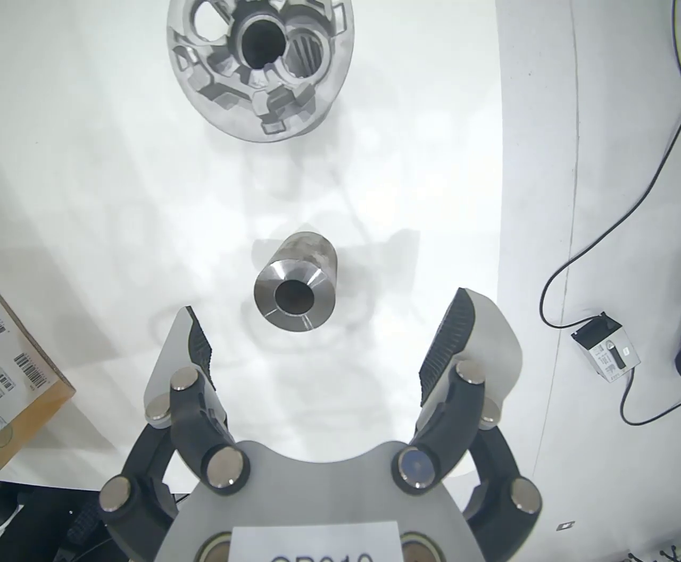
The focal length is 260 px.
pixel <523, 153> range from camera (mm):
616
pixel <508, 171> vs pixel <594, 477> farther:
pixel <594, 477>
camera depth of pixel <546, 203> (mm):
662
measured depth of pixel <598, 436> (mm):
1048
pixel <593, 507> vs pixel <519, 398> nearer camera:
pixel <519, 398>
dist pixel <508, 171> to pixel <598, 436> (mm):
1251
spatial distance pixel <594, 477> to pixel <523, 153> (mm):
1559
